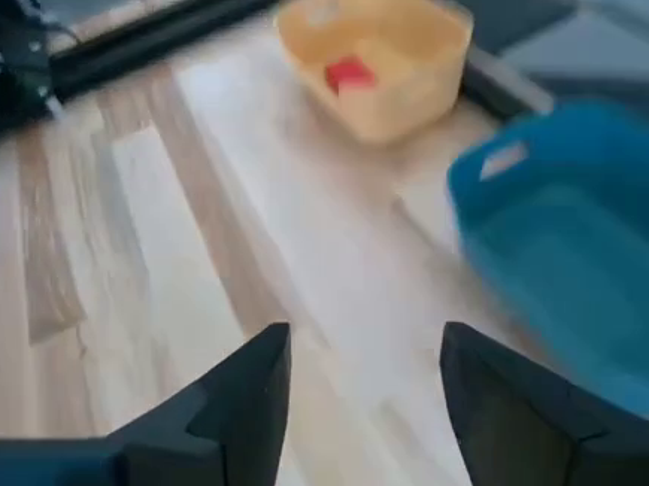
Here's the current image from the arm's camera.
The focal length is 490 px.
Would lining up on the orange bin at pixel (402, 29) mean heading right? Yes.
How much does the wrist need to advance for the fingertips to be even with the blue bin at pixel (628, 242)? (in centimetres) To be level with the blue bin at pixel (628, 242), the gripper must still advance 16.3 centimetres.
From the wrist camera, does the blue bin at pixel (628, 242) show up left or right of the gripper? With the gripper as reference, the blue bin at pixel (628, 242) sits to the right.
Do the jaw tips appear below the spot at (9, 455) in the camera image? No.
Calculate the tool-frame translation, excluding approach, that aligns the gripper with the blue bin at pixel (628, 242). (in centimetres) Aligning the claw with the blue bin at pixel (628, 242) in the gripper's own frame takes 16.2 centimetres to the right and 2.9 centimetres down.
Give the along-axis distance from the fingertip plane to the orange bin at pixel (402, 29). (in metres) The approach-axis offset between the TCP and the orange bin at pixel (402, 29) is 0.355 metres.
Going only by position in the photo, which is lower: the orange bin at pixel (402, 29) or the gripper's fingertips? The gripper's fingertips are lower in the photo.
